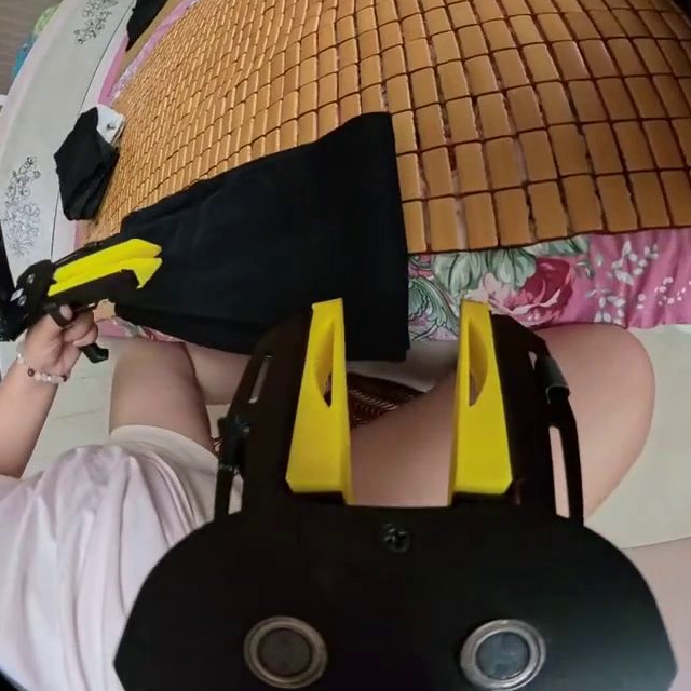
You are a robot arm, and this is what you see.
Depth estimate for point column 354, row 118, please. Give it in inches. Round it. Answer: 8 in
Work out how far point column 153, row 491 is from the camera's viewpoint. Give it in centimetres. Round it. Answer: 28 cm
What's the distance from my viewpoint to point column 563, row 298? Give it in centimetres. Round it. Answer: 16 cm
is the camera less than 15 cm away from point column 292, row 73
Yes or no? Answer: No
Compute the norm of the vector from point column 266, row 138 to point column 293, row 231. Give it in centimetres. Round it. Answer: 12 cm
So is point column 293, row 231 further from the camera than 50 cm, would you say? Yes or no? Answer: No
